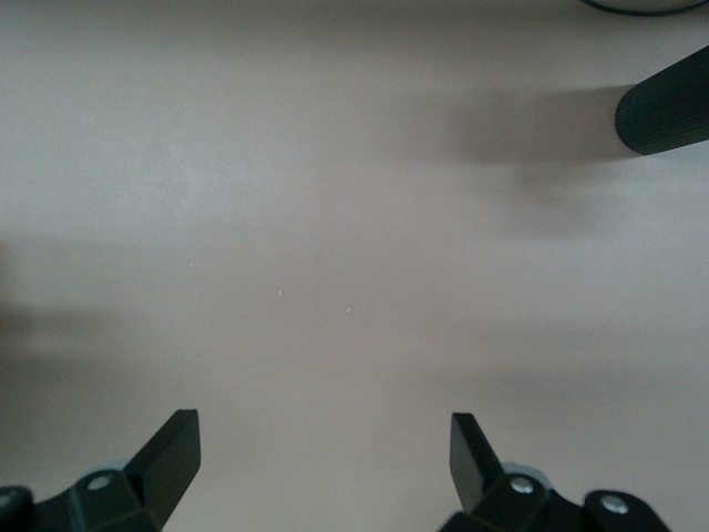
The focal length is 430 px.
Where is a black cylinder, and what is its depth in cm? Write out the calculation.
Location: (663, 113)
Opposite edges: (658, 74), (677, 147)
Span in pixels = sqrt((677 - 658)^2 + (147 - 74)^2) = 75 px
Actual span ≈ 8.5 cm
Distance = focal length * actual span / span in pixels = 430 * 8.5 / 75 = 48.7 cm
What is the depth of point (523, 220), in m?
0.587
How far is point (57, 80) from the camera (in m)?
0.586
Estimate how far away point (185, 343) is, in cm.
61.4
